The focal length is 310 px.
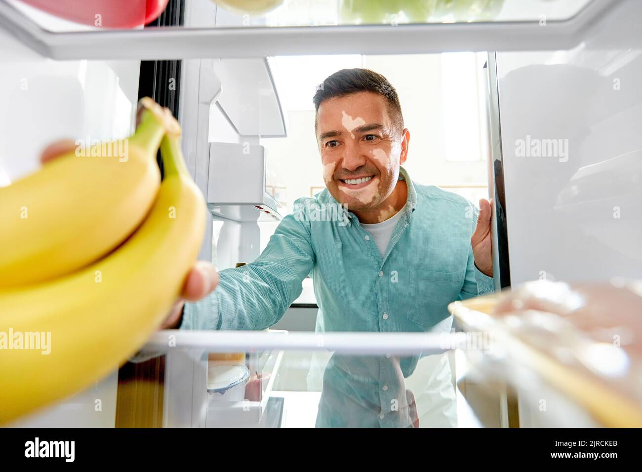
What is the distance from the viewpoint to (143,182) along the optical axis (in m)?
0.26

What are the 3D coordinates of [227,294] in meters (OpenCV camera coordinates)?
(-0.13, 0.08, 0.43)

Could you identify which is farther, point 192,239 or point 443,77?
point 443,77

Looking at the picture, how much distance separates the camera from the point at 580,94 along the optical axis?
0.36 metres

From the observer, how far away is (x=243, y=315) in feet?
1.47

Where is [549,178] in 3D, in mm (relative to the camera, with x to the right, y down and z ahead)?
(262, -65, 355)

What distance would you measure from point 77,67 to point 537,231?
0.57 meters

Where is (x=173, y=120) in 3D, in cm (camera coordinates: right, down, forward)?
(-14, -11, 30)

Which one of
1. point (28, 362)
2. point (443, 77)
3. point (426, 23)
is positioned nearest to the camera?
point (28, 362)

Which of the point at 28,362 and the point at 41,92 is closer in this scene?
the point at 28,362

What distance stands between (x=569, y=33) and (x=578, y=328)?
30cm

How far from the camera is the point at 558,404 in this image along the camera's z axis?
10.8 inches

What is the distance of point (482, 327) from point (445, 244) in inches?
10.1

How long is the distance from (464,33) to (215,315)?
0.42 metres

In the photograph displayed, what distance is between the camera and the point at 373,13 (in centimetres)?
35

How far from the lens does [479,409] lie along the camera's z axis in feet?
1.13

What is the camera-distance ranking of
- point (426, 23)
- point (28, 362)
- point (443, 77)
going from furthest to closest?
point (443, 77), point (426, 23), point (28, 362)

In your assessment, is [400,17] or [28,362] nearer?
[28,362]

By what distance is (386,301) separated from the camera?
551mm

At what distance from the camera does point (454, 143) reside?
190 cm

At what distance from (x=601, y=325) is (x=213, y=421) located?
43 centimetres

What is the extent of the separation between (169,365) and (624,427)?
456mm

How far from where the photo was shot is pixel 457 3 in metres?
0.34
